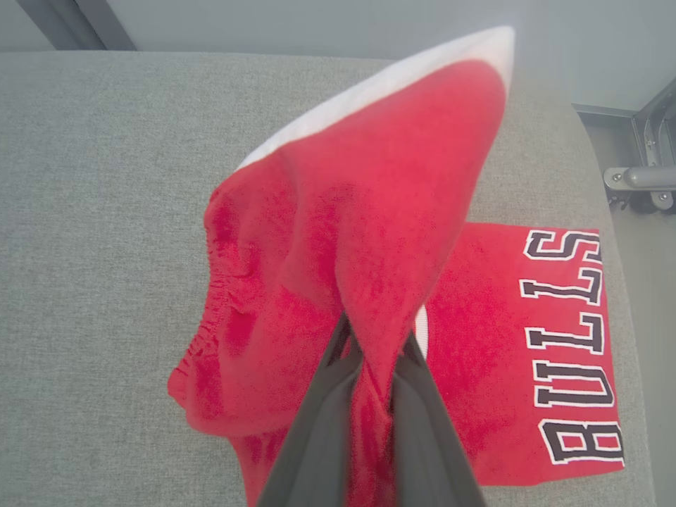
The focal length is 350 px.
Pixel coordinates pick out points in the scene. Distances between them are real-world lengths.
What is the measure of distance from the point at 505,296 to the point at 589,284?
0.058 metres

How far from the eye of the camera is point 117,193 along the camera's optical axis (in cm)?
23.7

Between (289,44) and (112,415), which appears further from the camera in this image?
(289,44)

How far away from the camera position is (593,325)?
197 mm

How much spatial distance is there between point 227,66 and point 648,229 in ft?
2.031

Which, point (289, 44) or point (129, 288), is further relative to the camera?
point (289, 44)

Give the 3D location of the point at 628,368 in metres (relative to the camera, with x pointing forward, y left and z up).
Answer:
(0.204, -0.187, -0.074)

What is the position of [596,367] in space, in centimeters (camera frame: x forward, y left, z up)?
(19.1, -15.3, -6.8)

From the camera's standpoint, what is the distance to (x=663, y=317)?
46.1 centimetres

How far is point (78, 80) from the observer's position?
274 millimetres

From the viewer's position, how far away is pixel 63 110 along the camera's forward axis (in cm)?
26.2

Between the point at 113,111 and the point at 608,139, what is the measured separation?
76.6 cm

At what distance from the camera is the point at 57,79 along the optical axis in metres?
0.274

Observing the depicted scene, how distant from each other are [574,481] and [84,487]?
0.898ft

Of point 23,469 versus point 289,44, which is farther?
point 289,44

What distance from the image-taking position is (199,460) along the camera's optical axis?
190mm

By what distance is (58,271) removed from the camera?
0.220 metres
